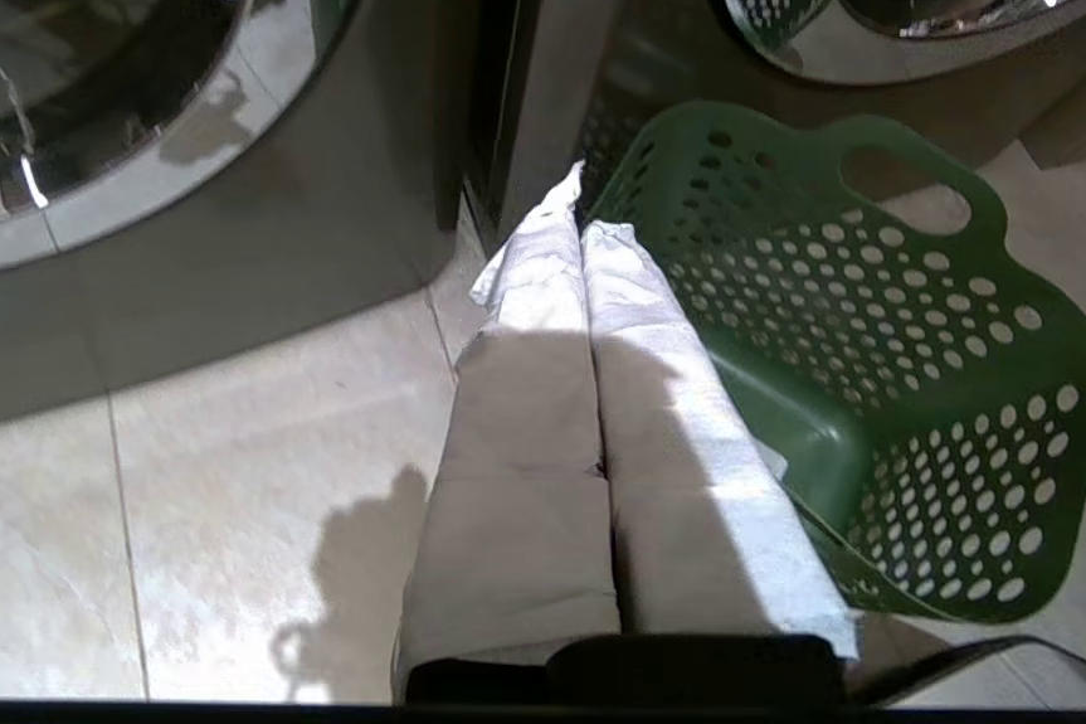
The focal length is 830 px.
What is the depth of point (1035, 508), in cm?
58.0
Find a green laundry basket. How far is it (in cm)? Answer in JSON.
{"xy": [912, 367], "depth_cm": 74.8}
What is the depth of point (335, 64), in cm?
51.4
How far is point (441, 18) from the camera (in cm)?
53.0
